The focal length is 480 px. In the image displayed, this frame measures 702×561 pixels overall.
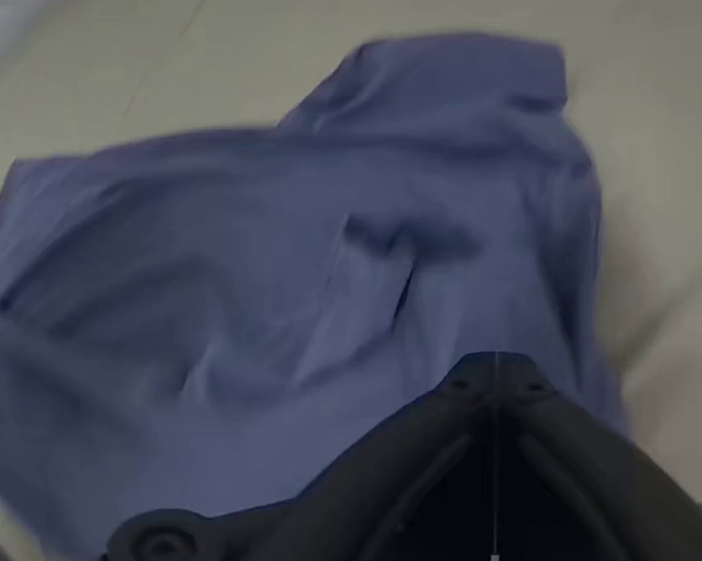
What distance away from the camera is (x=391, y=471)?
7.7 cm

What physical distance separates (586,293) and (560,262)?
2.1 centimetres

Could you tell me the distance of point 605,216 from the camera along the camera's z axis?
236 millimetres

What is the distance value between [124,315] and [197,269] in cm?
6.3

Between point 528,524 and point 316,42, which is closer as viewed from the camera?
point 528,524

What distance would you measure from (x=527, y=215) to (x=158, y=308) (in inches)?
9.21

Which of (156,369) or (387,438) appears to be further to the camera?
(156,369)

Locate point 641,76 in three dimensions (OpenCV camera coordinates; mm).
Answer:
(200, -138, 265)

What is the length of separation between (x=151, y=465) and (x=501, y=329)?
0.211 meters

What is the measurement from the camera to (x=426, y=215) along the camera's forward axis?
25.1 centimetres

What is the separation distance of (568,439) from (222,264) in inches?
10.02

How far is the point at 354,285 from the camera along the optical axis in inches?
10.00

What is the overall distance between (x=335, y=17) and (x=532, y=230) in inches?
13.38

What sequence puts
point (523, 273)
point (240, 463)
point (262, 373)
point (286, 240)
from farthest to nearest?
point (286, 240)
point (262, 373)
point (240, 463)
point (523, 273)

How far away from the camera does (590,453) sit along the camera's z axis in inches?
2.77

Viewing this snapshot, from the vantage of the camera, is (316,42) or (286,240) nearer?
(286,240)

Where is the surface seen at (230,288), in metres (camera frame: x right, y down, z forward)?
(-0.073, 0.007, 0.292)

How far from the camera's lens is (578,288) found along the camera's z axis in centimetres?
20.9

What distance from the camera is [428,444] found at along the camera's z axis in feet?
0.274

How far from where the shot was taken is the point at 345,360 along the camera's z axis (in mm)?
243

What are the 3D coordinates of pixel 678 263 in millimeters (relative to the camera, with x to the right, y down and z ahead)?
(166, -1, 207)

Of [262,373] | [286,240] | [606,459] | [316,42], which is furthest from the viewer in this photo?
[316,42]

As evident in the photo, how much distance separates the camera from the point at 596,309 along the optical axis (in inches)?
8.55
